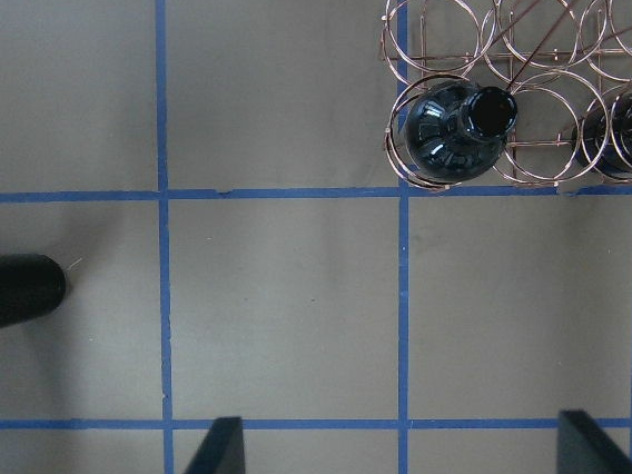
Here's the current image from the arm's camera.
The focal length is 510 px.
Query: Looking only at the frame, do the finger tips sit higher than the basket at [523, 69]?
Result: no
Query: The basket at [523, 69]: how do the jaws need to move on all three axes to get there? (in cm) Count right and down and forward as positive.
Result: [14.8, -18.8, 36.0]
